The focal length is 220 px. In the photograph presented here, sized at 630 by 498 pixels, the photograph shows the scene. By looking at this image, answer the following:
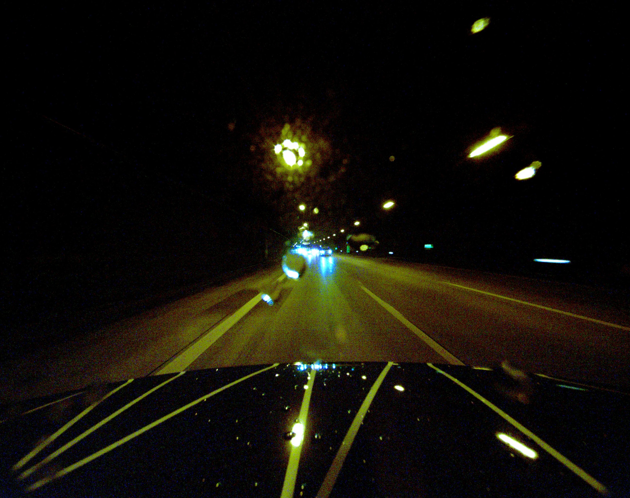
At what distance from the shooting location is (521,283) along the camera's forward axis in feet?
28.8

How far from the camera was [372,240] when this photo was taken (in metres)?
38.9

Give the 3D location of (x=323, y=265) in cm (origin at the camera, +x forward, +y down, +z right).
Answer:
(2040, 133, 71)

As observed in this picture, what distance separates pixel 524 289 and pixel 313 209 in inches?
736

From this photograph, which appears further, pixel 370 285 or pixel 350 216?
pixel 350 216

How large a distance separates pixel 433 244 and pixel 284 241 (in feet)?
101

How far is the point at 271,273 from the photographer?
15616 mm

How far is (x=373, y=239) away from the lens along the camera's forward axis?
38.1 metres

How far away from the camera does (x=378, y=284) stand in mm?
9691

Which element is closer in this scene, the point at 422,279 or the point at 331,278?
the point at 422,279

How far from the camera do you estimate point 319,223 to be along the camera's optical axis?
104 feet

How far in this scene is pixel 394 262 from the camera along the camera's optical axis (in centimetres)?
2206

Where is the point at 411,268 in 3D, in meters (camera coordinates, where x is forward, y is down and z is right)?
(16.02, 1.20, 6.92)

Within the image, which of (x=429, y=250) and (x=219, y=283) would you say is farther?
(x=429, y=250)

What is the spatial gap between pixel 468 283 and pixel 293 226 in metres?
27.9

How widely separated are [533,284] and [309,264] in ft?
54.8

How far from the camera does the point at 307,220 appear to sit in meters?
30.3

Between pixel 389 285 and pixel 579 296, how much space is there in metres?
5.46

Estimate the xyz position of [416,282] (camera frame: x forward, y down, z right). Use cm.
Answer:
(990, 138, 449)

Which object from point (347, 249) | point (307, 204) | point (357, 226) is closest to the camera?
point (307, 204)

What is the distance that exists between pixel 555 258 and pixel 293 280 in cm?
1181

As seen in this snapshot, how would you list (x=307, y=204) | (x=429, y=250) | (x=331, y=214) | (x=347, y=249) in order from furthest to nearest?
(x=347, y=249) → (x=331, y=214) → (x=429, y=250) → (x=307, y=204)

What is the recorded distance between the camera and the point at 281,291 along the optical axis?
8883 mm
